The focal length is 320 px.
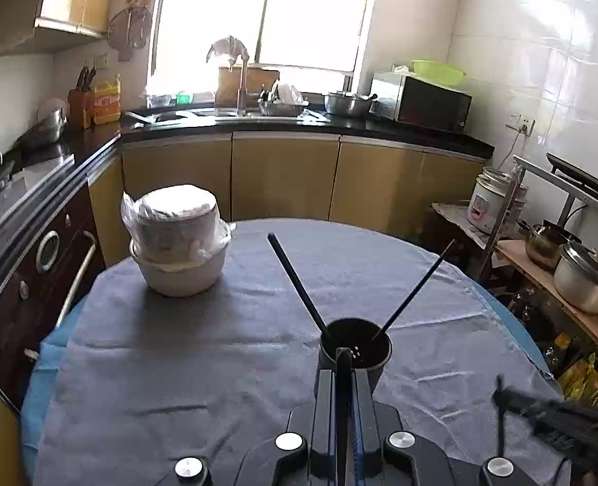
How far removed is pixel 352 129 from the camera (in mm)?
1234

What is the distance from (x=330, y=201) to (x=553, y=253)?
2.987 ft

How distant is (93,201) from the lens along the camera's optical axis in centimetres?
77.1

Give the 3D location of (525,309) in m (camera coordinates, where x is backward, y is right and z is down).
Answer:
(-0.874, 0.768, 0.199)

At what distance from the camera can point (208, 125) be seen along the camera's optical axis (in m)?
1.084

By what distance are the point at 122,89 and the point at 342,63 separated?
121.4 centimetres

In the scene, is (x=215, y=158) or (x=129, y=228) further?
(x=215, y=158)

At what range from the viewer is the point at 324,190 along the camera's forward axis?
4.411 feet

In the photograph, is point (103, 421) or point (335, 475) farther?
point (103, 421)

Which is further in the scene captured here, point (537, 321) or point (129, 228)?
point (537, 321)

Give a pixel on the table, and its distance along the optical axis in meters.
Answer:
(141,356), 0.407 meters

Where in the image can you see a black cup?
[356,351]

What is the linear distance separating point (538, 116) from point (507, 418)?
4.712 ft

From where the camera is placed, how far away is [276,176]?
1258mm

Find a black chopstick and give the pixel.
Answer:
(342, 429)

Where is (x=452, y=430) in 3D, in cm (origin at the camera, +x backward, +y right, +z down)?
(-33.0, 19.8, 24.2)

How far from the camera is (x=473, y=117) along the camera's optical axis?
5.007ft

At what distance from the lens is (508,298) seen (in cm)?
96.9

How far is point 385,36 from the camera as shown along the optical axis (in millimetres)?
1557

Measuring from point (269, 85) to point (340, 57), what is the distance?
464 millimetres
